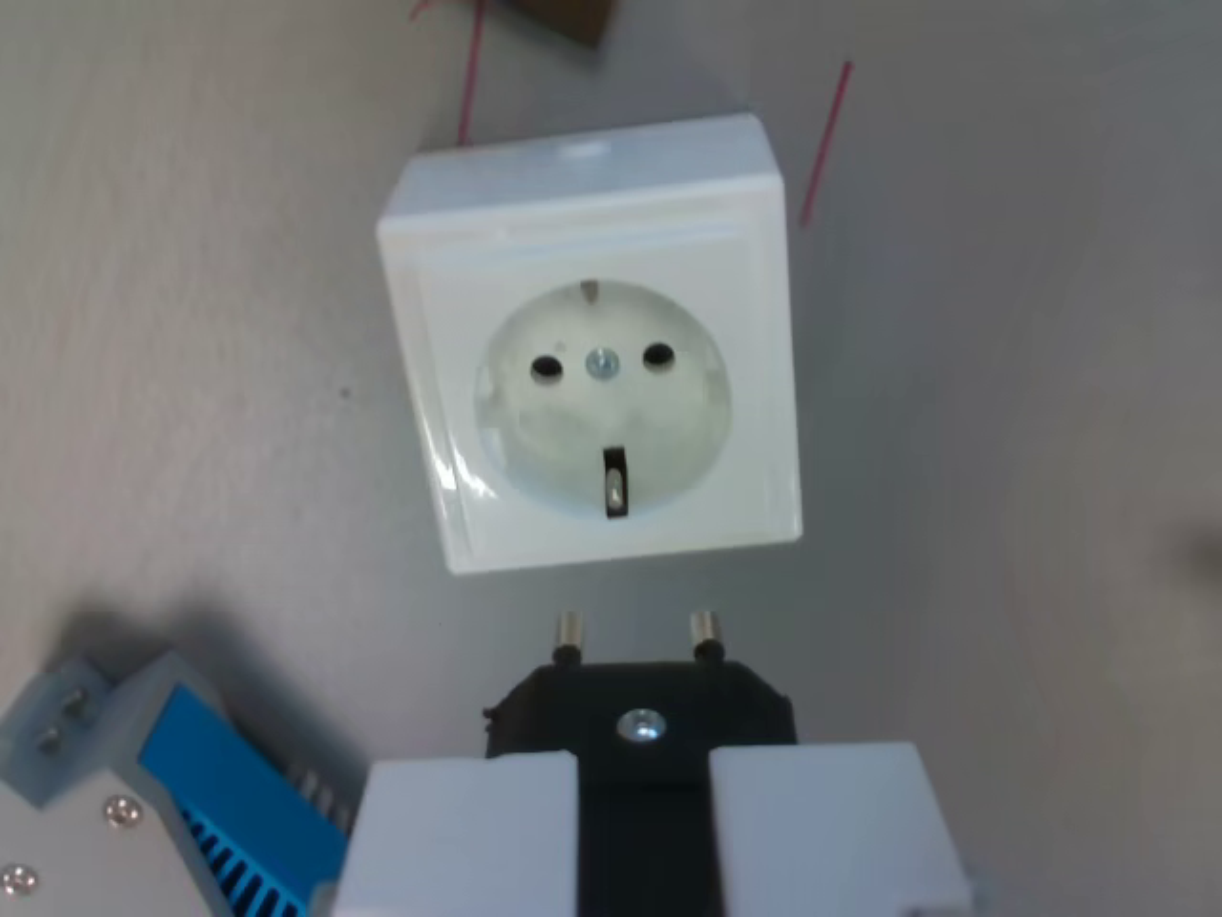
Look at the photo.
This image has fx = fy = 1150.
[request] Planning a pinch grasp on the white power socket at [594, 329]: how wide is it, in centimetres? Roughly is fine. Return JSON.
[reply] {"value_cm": 6}
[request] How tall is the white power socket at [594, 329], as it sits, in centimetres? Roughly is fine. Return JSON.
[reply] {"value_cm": 5}
